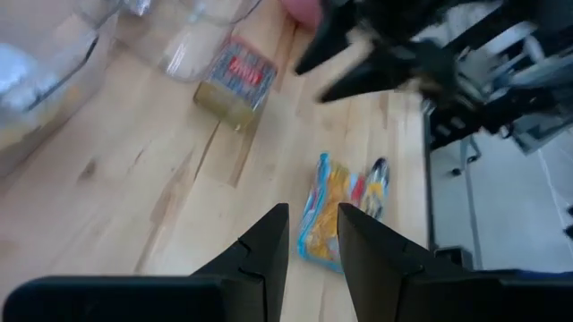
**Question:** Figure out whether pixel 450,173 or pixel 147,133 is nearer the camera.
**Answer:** pixel 147,133

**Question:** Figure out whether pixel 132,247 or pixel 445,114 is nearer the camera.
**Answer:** pixel 132,247

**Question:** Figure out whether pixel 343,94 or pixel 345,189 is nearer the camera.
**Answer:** pixel 343,94

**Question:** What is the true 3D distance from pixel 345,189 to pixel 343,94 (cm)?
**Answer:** 11.8

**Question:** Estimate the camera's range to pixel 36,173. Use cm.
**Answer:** 22.5

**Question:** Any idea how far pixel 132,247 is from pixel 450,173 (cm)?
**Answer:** 249.7

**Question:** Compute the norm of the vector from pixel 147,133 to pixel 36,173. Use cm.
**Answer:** 9.1

